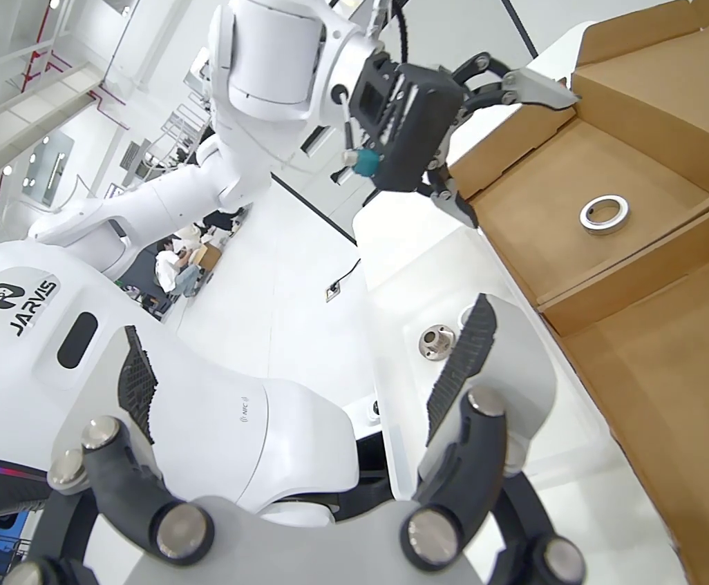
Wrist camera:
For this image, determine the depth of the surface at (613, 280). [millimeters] 348
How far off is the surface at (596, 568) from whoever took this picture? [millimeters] 285
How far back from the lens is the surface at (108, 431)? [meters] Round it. 0.07
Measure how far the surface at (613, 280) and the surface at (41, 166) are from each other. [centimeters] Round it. 713
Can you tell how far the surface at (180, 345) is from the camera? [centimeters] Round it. 44
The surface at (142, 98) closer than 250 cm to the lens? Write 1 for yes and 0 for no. 0
